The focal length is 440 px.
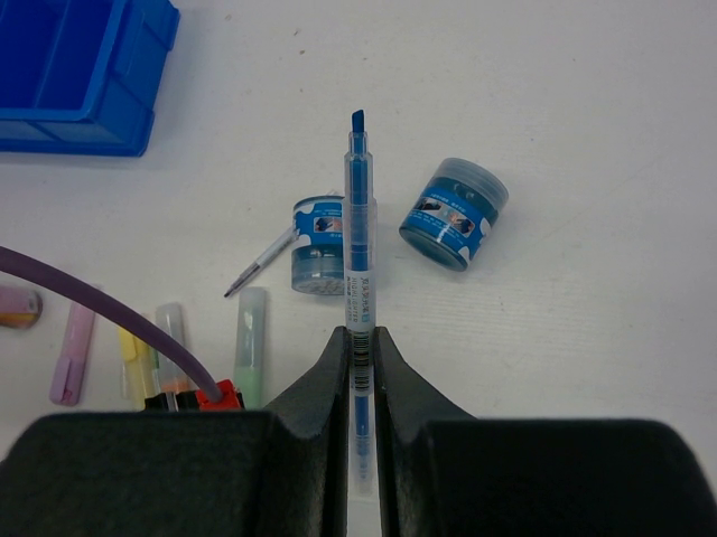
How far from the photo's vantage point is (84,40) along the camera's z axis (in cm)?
48.1

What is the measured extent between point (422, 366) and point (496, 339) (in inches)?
2.58

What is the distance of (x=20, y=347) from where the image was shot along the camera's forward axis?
1.474 feet

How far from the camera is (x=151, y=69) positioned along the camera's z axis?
47.1 cm

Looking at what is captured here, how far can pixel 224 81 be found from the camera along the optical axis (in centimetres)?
47.7

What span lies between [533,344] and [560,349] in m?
0.021

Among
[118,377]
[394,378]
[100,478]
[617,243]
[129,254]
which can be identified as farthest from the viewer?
[129,254]

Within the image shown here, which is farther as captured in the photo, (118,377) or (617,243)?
(118,377)

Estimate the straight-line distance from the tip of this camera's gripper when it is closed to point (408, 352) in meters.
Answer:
0.237

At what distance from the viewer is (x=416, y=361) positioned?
0.375m

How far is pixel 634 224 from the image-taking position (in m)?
0.368

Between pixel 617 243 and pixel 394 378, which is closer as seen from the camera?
pixel 394 378

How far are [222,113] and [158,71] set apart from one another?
0.094 meters

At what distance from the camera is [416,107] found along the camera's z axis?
16.86 inches

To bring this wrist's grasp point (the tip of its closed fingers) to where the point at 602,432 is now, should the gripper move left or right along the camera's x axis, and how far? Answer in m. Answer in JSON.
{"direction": "right", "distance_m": 0.019}

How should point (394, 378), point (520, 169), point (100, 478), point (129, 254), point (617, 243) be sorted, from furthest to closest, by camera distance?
point (129, 254) → point (520, 169) → point (617, 243) → point (394, 378) → point (100, 478)

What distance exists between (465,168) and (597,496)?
332 millimetres

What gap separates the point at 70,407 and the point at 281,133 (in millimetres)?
341

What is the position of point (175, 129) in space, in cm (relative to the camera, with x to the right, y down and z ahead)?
(-20.9, -15.9, 47.5)

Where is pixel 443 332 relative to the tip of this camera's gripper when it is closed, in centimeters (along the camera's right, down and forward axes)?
(6.6, 3.1, 22.7)

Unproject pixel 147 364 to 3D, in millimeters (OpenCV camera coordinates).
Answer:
(-206, 83, 410)

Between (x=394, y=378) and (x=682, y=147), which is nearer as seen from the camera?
(x=394, y=378)

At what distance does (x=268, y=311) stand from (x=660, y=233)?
13.60 inches

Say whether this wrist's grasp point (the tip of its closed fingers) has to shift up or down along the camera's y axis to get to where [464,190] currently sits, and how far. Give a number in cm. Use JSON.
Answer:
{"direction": "up", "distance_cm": 8.3}

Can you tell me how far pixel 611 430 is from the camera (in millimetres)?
33

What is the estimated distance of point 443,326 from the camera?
1.239 feet

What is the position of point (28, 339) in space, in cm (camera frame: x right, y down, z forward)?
(-35.0, 6.6, 44.9)
